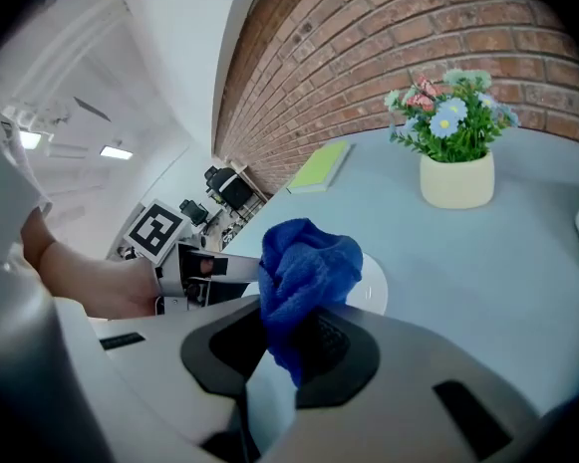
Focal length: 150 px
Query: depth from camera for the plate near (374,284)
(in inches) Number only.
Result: 7.7
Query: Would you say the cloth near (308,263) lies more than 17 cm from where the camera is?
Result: No
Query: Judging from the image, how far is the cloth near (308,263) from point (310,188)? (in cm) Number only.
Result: 39.1
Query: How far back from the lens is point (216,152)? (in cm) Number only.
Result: 319.7
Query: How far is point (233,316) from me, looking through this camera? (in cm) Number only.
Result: 7.1
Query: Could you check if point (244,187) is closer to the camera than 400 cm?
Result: Yes
